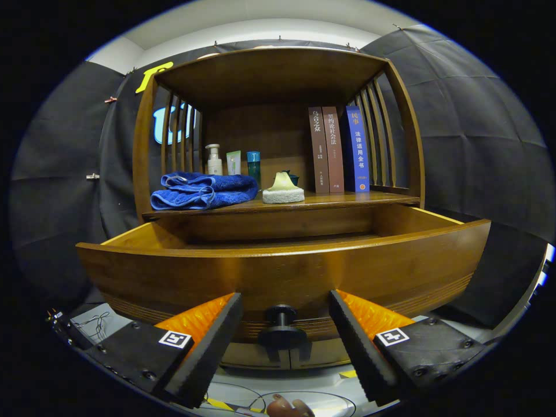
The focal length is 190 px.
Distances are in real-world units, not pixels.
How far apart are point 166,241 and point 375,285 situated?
365mm

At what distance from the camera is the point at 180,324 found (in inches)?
3.11

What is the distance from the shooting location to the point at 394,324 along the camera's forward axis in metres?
0.069

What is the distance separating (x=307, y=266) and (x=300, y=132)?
0.570 metres

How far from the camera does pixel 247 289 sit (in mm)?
131

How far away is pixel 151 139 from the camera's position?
84.0cm

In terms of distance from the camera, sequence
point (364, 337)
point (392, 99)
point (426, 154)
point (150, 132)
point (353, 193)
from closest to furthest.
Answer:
1. point (364, 337)
2. point (353, 193)
3. point (426, 154)
4. point (392, 99)
5. point (150, 132)

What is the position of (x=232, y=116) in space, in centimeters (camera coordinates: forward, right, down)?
(58.4, -16.2, -37.3)

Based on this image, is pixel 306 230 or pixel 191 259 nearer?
pixel 191 259

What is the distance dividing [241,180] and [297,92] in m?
0.390

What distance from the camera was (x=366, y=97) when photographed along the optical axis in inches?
16.41

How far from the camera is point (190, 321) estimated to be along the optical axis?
0.085 meters

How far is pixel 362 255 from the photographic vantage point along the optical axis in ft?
0.415

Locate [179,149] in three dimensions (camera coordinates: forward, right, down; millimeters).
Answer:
(453, -273, -191)

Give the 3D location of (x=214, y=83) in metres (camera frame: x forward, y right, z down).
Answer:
(0.372, -0.172, -0.380)

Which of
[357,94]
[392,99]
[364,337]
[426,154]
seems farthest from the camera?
[392,99]

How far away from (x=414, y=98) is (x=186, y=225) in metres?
1.162

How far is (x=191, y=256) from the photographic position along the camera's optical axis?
12.8 centimetres

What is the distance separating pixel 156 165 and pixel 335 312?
1.110 metres

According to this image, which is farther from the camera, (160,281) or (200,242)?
(200,242)

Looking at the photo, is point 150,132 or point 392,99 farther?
point 150,132

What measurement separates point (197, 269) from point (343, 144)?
1.589 ft

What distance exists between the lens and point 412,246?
0.410 feet
